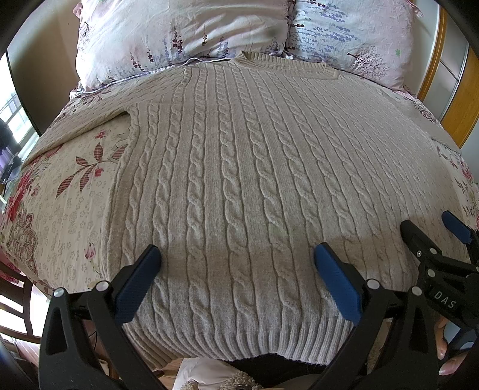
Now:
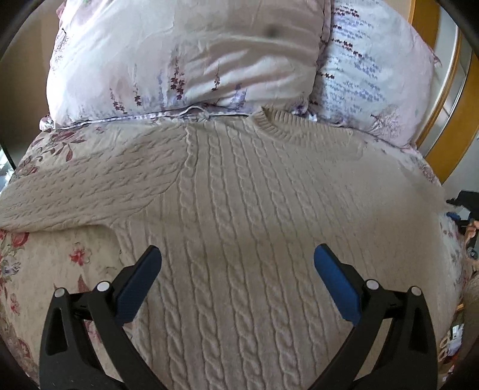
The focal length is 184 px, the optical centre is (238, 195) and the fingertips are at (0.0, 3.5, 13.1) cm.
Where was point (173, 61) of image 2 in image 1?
[172, 29]
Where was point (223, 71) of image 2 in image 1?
[209, 30]
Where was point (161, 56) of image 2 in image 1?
[164, 28]
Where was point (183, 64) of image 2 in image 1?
[179, 30]
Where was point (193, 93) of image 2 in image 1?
[189, 48]
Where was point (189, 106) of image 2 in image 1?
[189, 58]
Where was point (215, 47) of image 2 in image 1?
[200, 16]
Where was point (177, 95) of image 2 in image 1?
[178, 50]
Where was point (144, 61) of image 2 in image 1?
[152, 32]
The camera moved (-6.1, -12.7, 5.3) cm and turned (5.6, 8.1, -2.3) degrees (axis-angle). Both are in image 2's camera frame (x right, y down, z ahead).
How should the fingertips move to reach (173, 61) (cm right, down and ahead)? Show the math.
In image 1: (172, 29)
Lens distortion: too large to triangulate
Depth ≈ 18.6 cm
Right of the camera ≈ -8.7 cm
Down from the camera ≈ -17.9 cm
Offset = (right, down, depth) − fingertips = (-8.7, -17.9, 18.6) − (0.0, 3.5, 13.1) = (-8.7, -21.4, 5.5) cm
Between the fingers? no
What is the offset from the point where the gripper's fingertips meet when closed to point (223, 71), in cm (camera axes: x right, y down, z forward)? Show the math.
In image 1: (209, 30)
Lens distortion: too large to triangulate
Depth ≈ 21.6 cm
Right of the camera ≈ -2.1 cm
Down from the camera ≈ -17.4 cm
Offset = (right, down, depth) − fingertips = (-2.1, -17.4, 21.6) − (0.0, 3.5, 13.1) = (-2.1, -20.9, 8.5) cm
Between the fingers? no
